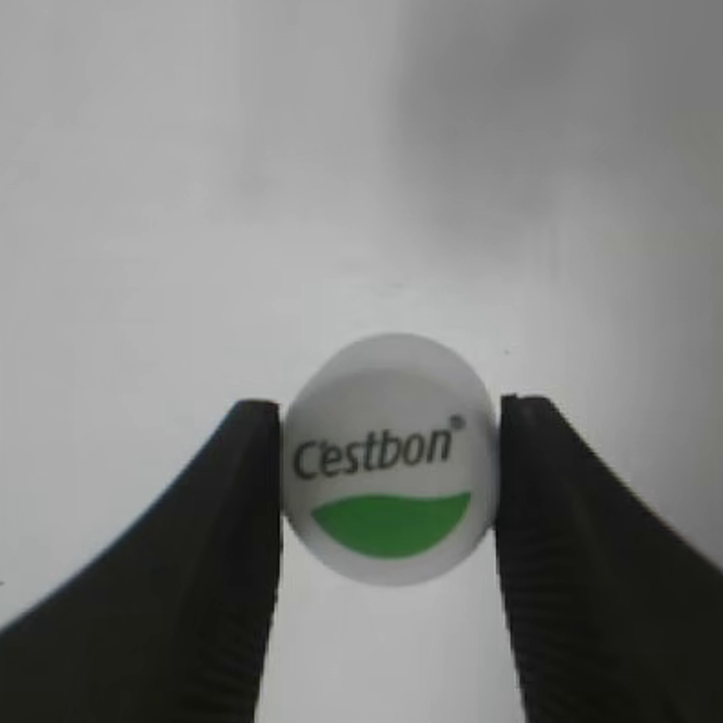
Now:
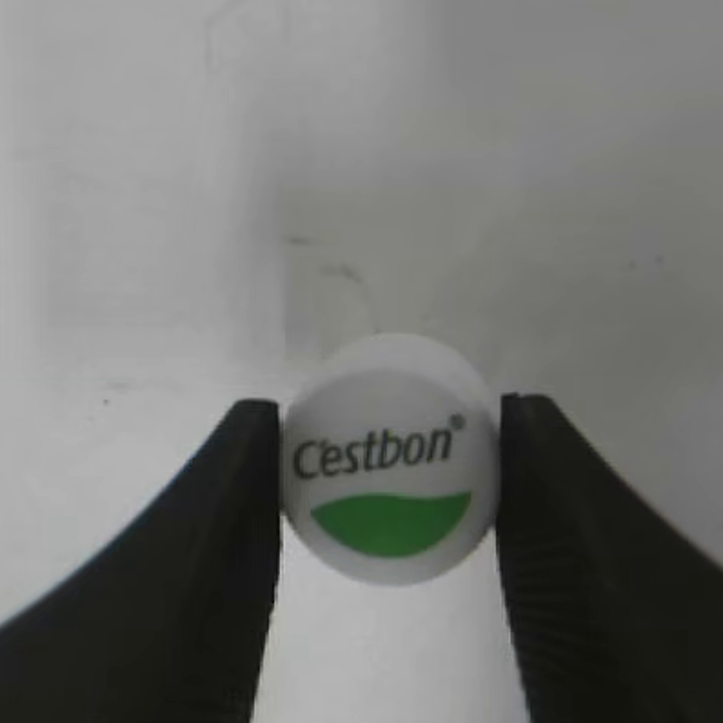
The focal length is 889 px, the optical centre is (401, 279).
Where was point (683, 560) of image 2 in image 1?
on the gripper
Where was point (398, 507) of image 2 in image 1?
moved
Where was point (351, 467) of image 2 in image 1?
moved
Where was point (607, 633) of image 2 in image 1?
on the gripper
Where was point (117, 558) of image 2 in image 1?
on the gripper
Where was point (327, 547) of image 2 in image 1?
moved
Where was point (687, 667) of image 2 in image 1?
on the gripper
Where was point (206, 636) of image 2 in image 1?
on the gripper
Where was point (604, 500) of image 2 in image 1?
on the gripper
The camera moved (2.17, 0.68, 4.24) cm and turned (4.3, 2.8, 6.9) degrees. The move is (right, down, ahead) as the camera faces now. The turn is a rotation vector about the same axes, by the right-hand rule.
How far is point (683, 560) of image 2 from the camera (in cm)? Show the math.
Match in image 1: it moves with the camera, so can't triangulate
Depth by eye: about 8.0 cm
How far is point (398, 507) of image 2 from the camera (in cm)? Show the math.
Match in image 1: it moved, so can't triangulate
Depth by eye: about 10.1 cm
